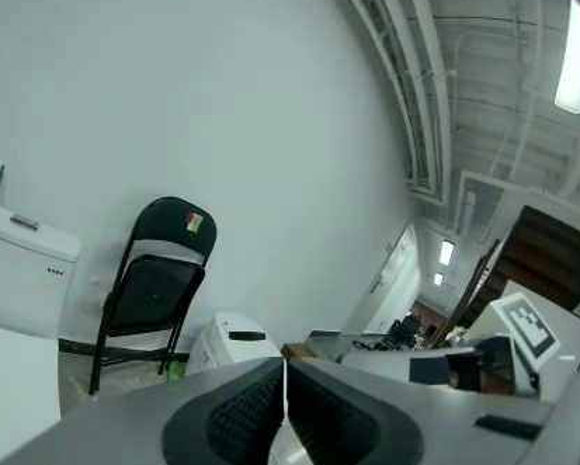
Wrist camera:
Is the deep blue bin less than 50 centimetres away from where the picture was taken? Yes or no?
Not visible
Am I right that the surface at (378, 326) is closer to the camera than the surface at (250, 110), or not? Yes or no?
No
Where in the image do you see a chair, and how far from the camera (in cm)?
(156, 290), 86.4 centimetres
